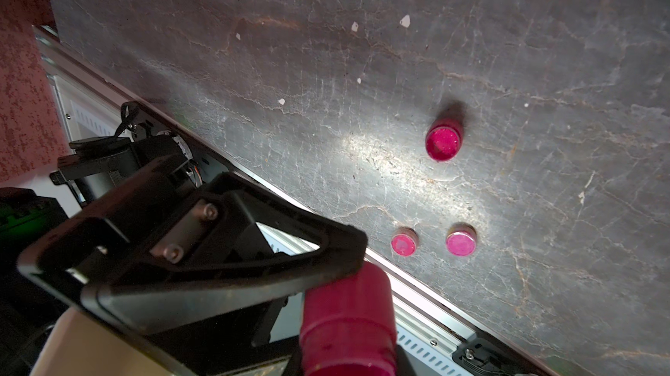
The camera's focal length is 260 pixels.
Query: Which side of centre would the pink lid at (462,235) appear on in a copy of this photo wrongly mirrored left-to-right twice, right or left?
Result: Right.
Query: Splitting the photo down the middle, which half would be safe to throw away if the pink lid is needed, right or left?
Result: Left.
